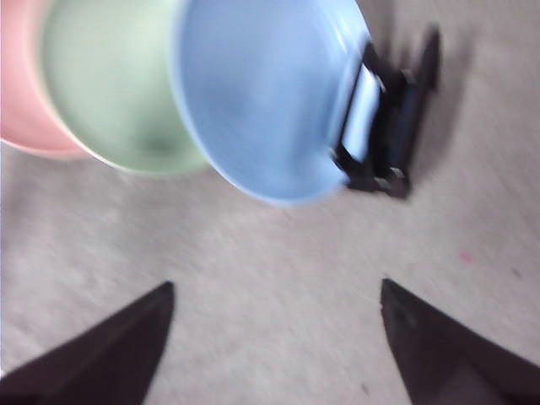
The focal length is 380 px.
In 3D, how far are the fingertips from the pink plate at [32, 130] in inches? Answer: 15.3 inches.
In 3D, how far are the fingertips from the blue plate at [263, 71] in inches? Answer: 8.6 inches.
In 3D, how far are the fingertips from the green plate at [104, 46] in inches? Answer: 12.0 inches.
